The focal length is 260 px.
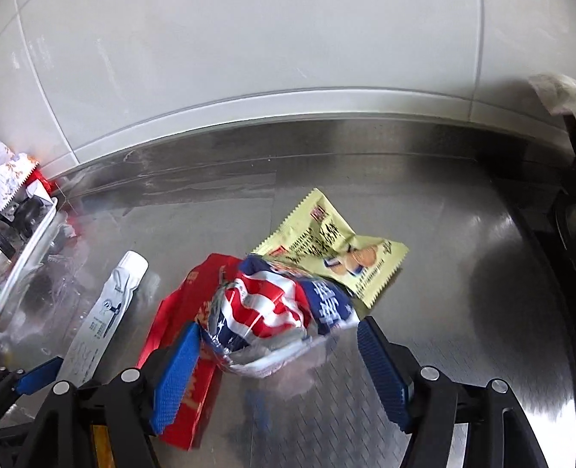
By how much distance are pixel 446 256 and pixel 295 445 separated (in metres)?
0.18

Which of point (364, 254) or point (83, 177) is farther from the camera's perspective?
point (83, 177)

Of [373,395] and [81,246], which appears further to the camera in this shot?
[81,246]

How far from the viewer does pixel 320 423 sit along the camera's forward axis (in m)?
0.12

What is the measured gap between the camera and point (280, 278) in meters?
0.12

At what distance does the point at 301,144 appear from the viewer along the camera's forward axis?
1.007 ft

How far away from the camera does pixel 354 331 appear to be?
0.16 m

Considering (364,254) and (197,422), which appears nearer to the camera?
(197,422)

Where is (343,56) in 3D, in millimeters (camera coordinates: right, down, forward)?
(60, -193, 233)

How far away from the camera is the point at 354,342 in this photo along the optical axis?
15.7cm

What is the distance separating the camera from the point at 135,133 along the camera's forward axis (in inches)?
11.81

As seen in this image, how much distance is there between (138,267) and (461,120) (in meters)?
0.40

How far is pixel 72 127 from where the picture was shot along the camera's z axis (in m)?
0.28

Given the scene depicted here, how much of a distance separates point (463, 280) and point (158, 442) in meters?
0.25

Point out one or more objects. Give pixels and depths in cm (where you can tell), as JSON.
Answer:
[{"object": "red wrapper", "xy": [188, 400]}, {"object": "tube", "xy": [104, 314], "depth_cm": 17.6}, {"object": "yellow packet", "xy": [337, 250], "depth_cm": 18.3}, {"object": "crumpled wrapper", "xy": [277, 309], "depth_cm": 11.4}, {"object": "tiled wall", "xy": [239, 58], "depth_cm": 23.8}]

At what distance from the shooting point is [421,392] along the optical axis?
63 millimetres

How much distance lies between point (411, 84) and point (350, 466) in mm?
353

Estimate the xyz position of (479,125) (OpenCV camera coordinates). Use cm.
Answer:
(25.4, -15.0, 26.1)
